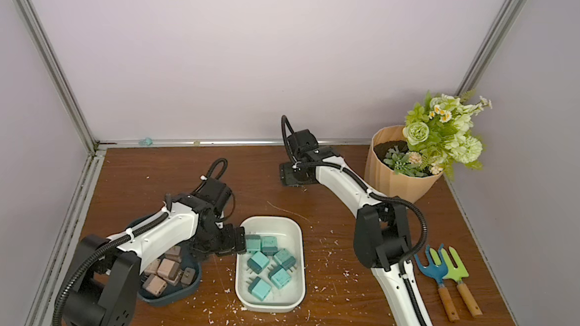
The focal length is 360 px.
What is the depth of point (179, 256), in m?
0.932
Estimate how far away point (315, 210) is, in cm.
105.8
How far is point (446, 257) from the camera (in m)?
0.956
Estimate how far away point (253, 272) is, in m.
0.925
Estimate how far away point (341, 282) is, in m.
0.919
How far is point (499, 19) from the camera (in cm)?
91.5
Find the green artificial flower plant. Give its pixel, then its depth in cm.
(438, 138), 86.3 cm
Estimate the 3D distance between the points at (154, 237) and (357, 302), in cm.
57.6
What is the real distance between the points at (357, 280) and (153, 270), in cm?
52.0
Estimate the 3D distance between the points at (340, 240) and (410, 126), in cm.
34.8
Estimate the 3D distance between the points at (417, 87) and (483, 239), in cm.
48.3
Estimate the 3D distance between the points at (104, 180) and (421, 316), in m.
0.943
